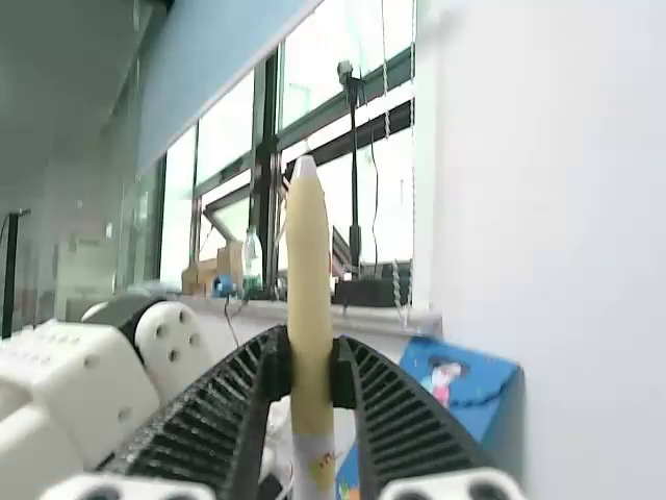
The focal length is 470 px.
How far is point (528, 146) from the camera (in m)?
0.580
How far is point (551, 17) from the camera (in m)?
0.568
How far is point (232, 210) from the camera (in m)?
1.683
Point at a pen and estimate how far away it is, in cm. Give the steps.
Position in the image: (309, 314)
Endpoints: (287, 328), (331, 327)
Size in pixels = sqrt((331 - 287)**2 + (328 - 327)**2) = 44 px
Actual size ~ 1.2 cm
Depth = focal length * actual size / size in pixels = 470 * 1.2 / 44 = 12.8 cm
